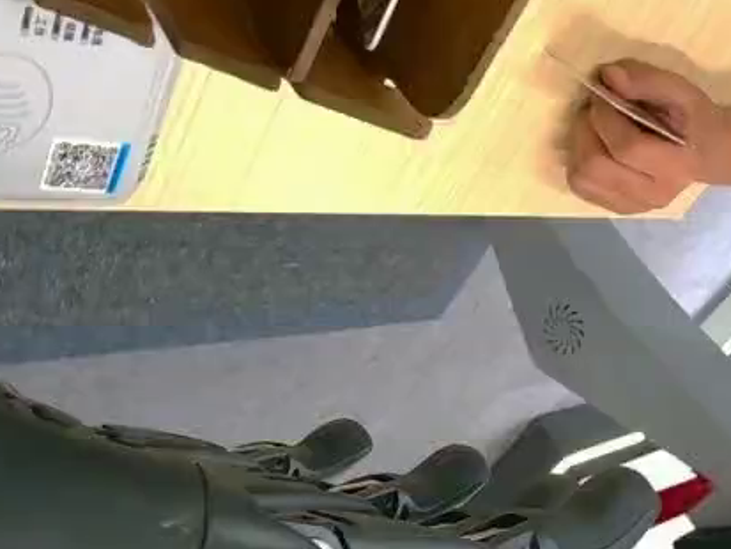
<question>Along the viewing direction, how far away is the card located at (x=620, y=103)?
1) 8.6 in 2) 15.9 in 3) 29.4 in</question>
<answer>2)</answer>
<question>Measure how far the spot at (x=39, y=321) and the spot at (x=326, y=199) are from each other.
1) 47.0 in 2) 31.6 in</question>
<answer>1)</answer>
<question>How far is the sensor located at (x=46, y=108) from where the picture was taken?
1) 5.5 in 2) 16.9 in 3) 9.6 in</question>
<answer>3)</answer>
